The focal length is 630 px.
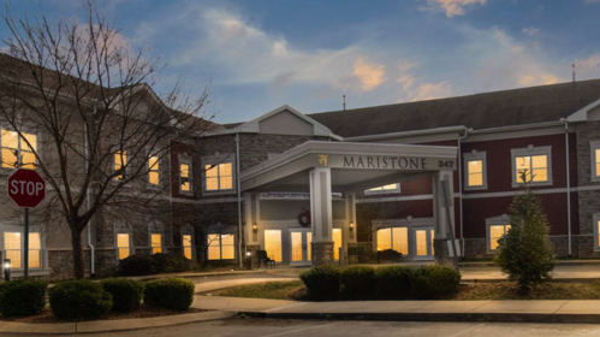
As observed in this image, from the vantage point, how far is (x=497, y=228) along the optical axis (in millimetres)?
35878

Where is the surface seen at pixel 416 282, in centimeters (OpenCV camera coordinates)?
(290, 283, 1542)

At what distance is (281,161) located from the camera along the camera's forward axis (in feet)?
84.3

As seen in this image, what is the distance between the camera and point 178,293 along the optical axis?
46.8 ft

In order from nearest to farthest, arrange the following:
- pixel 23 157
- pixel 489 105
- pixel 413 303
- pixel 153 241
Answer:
pixel 413 303 < pixel 23 157 < pixel 153 241 < pixel 489 105

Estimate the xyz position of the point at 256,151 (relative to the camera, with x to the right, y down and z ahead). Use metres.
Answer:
(-2.39, -0.95, 34.80)

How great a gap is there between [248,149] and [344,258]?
30.1 ft

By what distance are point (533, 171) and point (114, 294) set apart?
27.6m

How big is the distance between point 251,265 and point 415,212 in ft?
36.1

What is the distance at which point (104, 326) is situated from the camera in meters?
12.4

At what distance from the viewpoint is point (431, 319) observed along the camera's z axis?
12.4 meters

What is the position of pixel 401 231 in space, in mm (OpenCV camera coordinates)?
(6112, 3823, 37628)

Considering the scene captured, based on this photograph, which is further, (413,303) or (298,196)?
(298,196)

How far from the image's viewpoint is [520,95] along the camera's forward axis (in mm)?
39069

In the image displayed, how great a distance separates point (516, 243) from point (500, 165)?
858 inches

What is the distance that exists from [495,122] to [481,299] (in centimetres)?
2376

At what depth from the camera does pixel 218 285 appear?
68.7 ft

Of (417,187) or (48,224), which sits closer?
(48,224)

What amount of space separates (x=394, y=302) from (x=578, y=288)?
177 inches

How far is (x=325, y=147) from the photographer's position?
21713 millimetres

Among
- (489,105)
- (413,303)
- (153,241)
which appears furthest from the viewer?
(489,105)

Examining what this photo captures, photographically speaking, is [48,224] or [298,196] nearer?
[48,224]

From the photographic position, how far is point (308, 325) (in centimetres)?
1237
